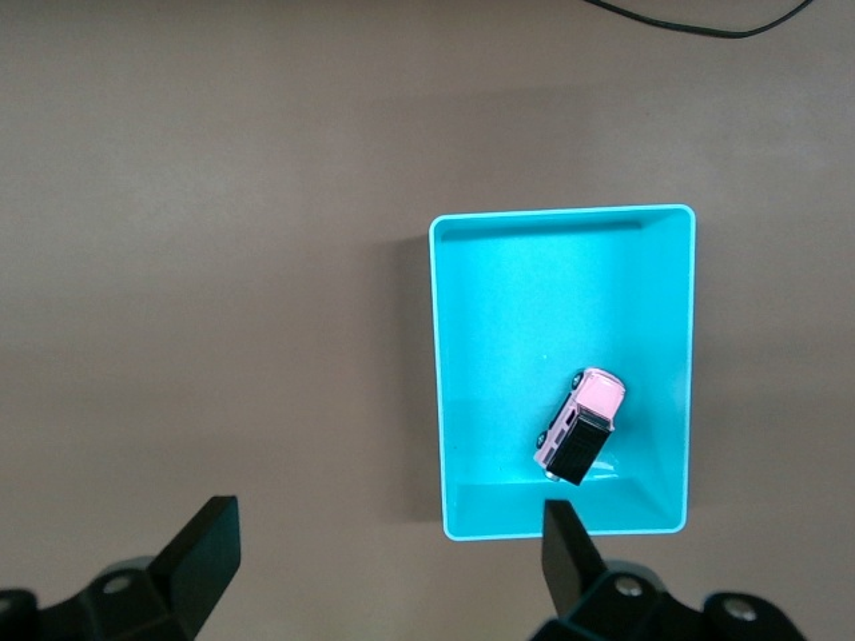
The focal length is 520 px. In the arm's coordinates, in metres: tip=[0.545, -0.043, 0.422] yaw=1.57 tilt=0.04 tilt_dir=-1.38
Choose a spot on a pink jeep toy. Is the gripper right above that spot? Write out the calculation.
Pink jeep toy: pixel (571, 444)
Where the gripper would land: (431, 329)
Offset right in the picture ≈ 0.144 m
Offset up in the picture ≈ -0.113 m
Picture right, in the arm's axes = (cos(yaw), sin(yaw)) = (cos(1.57), sin(1.57)) = (0.001, 1.000)
Picture up, in the arm's axes = (-sin(yaw), cos(yaw)) = (-1.000, 0.001)
Move = offset right · picture right + offset up · picture up = 0.144 · (0.001, 1.000) + (-0.113) · (-1.000, 0.001) = (0.113, 0.144) m
Goal = tip + move = (0.545, -0.043) + (0.113, 0.144) = (0.658, 0.101) m
Length of the move = √(0.113² + 0.144²) = 0.183 m
Lined up (within 0.02 m)? 0.183 ≥ 0.02, so no
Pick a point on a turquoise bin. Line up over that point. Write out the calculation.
Turquoise bin: pixel (548, 294)
Where the gripper would land: (431, 329)
Offset right in the picture ≈ 0.130 m
Offset up in the picture ≈ 0.038 m
Picture right, in the arm's axes = (cos(yaw), sin(yaw)) = (cos(1.57), sin(1.57)) = (0.001, 1.000)
Picture up, in the arm's axes = (-sin(yaw), cos(yaw)) = (-1.000, 0.001)
Move = offset right · picture right + offset up · picture up = 0.130 · (0.001, 1.000) + 0.038 · (-1.000, 0.001) = (-0.038, 0.130) m
Goal = tip + move = (0.545, -0.043) + (-0.038, 0.130) = (0.507, 0.087) m
Length of the move = √((-0.038)² + 0.130²) = 0.135 m
Lined up before the move (within 0.02 m)? 0.135 ≥ 0.02, so no
